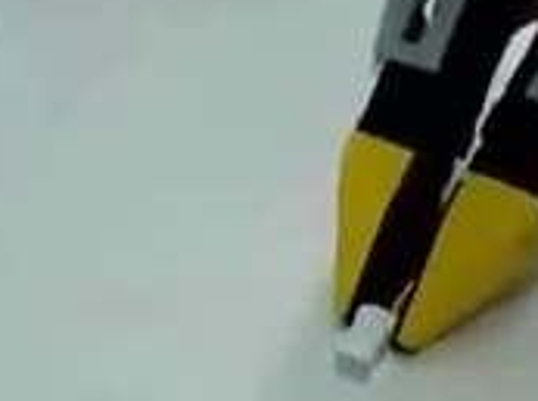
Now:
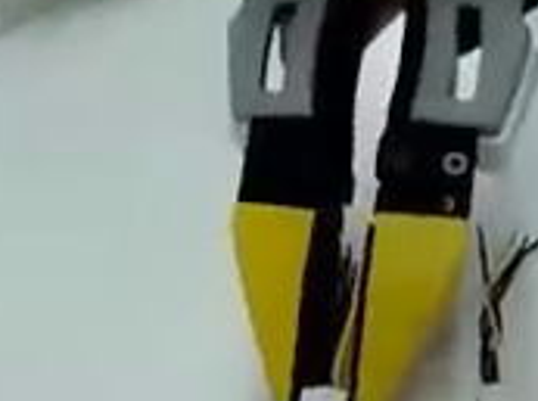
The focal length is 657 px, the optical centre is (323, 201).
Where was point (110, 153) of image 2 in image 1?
[251, 60]
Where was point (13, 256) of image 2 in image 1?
[140, 133]
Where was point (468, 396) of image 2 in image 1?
out of view
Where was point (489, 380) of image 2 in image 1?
out of view
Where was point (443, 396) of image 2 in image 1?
out of view
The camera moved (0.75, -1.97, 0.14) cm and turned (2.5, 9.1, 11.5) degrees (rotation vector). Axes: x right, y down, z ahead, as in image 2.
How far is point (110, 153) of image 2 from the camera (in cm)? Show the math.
Match in image 1: (251, 60)
Lens distortion: too large to triangulate
Depth ≈ 31.9 cm
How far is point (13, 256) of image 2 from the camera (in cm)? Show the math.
Match in image 1: (140, 133)
Lens distortion: too large to triangulate
Depth ≈ 25.1 cm
